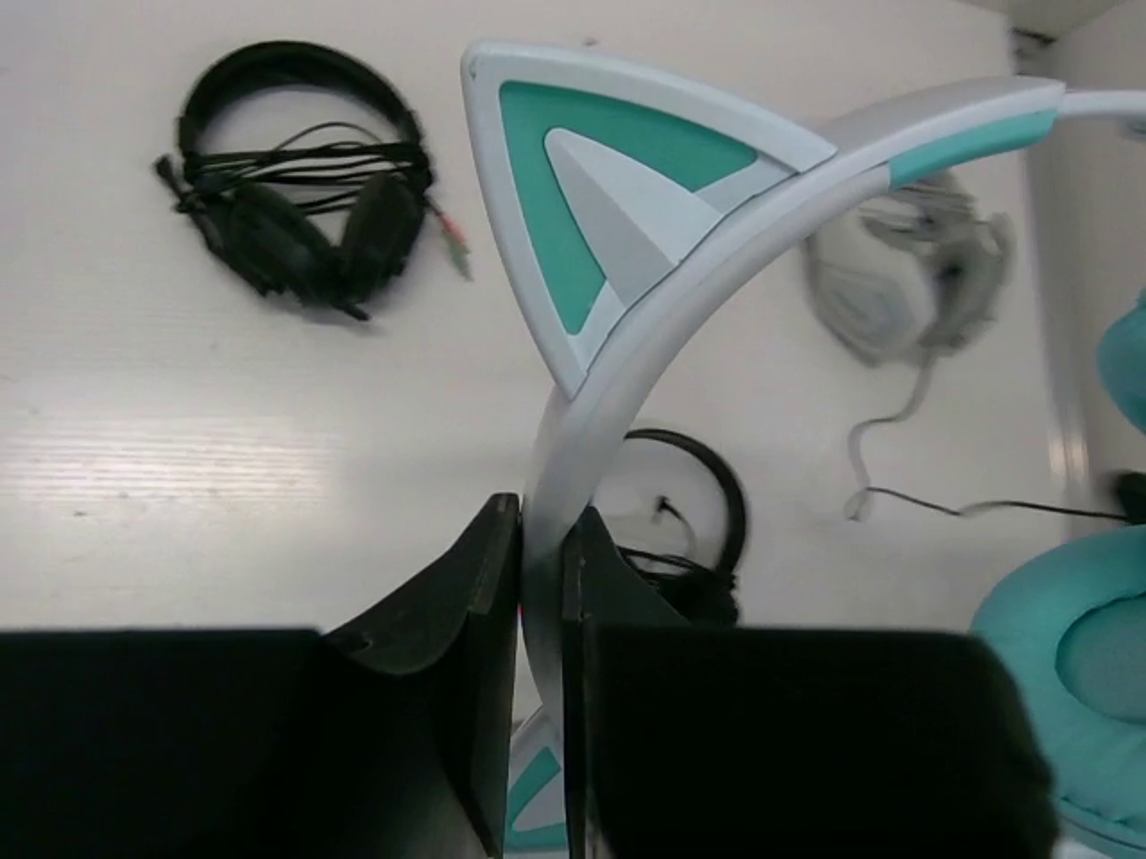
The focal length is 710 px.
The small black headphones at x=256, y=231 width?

It's about 0.178 meters across.

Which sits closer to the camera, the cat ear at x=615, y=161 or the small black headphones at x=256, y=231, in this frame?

The cat ear, I think.

